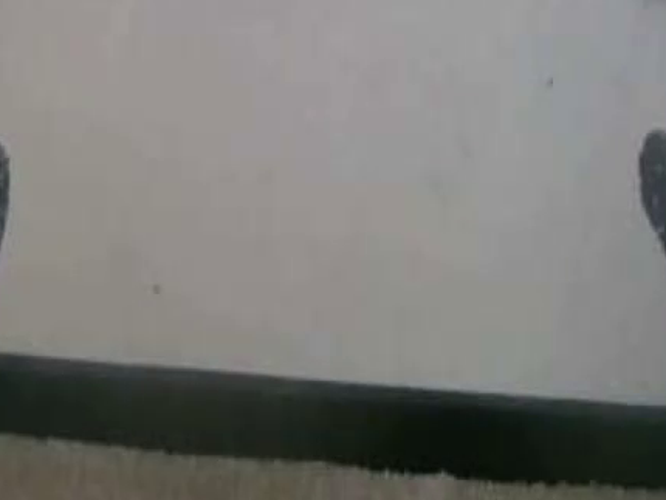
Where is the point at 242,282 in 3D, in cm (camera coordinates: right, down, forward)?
(-6.3, 1.6, 51.8)

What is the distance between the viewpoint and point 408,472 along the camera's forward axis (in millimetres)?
596

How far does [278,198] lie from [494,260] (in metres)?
0.151

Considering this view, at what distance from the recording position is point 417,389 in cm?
56.9

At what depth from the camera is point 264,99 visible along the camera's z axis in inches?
17.99

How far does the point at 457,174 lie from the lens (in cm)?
49.0

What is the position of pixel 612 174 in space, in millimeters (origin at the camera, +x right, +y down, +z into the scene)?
(177, -38, 499)

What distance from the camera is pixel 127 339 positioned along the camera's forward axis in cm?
53.4

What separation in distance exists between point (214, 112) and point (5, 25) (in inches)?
5.17

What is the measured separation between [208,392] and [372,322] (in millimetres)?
124

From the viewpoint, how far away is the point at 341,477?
58.3cm

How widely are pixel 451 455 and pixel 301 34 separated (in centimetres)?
28.1

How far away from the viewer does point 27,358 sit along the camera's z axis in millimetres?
534

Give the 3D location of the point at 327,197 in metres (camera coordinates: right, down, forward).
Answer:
(-0.005, -0.026, 0.491)

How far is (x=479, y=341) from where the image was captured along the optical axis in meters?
0.553

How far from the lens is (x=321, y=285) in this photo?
52.3cm

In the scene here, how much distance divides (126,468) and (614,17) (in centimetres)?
39.5

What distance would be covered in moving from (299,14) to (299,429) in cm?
24.4
